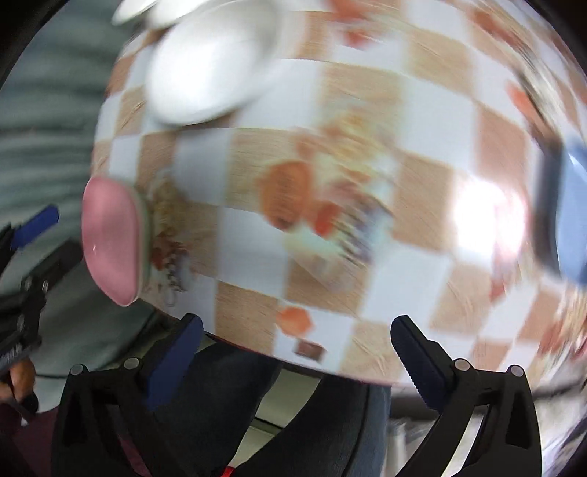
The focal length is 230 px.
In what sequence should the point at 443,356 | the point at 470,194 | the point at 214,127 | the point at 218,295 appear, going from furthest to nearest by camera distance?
1. the point at 218,295
2. the point at 214,127
3. the point at 470,194
4. the point at 443,356

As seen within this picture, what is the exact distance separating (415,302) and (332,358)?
0.306 feet

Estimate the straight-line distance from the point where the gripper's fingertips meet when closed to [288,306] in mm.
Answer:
63

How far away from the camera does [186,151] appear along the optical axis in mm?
178

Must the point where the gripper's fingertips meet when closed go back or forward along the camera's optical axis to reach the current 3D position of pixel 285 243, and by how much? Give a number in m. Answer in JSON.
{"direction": "forward", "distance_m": 0.046}

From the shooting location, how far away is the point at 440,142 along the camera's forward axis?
0.121 meters

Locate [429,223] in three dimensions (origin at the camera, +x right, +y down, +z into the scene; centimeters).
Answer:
(9.8, -1.8, 14.1)

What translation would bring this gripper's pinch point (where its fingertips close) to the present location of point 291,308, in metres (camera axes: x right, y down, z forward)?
(-0.003, 0.016, 0.061)

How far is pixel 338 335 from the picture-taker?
18.5 cm

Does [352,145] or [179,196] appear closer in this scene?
[352,145]

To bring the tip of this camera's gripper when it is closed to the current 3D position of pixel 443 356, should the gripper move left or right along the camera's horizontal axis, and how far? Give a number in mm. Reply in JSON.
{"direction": "right", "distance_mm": 54}

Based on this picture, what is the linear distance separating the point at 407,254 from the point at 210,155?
0.179 meters

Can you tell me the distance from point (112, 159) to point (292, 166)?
257 mm

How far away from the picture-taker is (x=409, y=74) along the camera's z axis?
11.3 centimetres

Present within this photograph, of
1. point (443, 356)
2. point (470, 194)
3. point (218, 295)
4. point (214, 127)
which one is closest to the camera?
point (443, 356)

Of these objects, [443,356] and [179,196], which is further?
[179,196]

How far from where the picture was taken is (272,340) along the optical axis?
20.6 centimetres

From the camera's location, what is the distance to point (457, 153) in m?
0.119

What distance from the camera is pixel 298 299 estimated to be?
186 mm

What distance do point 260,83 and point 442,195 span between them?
0.163 meters

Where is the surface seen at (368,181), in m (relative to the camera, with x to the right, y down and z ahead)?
(0.052, -0.046, 0.146)

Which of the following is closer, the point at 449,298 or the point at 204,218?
the point at 449,298

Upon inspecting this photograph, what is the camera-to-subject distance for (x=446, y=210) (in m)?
0.134

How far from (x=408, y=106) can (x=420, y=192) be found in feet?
0.209

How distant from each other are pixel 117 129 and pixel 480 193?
0.399m

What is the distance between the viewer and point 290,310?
0.627 ft

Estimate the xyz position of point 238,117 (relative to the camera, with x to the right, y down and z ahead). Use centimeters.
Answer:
(-4.5, -10.6, 15.8)
